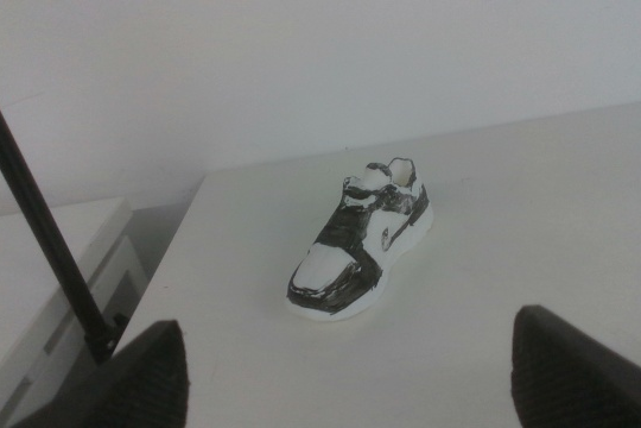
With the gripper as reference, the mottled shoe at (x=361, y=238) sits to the right.
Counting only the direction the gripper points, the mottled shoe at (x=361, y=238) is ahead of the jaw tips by 246 millimeters.
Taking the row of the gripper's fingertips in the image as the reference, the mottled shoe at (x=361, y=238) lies above it.
